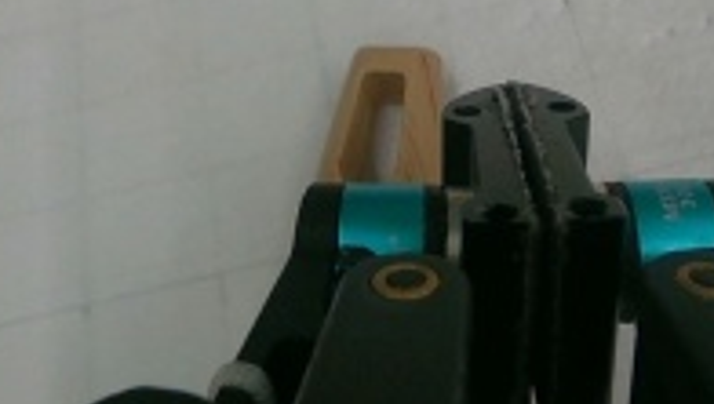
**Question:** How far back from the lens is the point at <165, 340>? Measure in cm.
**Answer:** Roughly 13.8 cm.

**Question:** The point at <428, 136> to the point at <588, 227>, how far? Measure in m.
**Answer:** Roughly 0.053 m.

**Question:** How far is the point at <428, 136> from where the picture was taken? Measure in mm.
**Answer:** Roughly 120 mm.

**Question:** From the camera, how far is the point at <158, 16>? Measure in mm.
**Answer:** Roughly 160 mm.

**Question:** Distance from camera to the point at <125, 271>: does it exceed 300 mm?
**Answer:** No.

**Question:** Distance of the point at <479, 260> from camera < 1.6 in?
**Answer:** No.

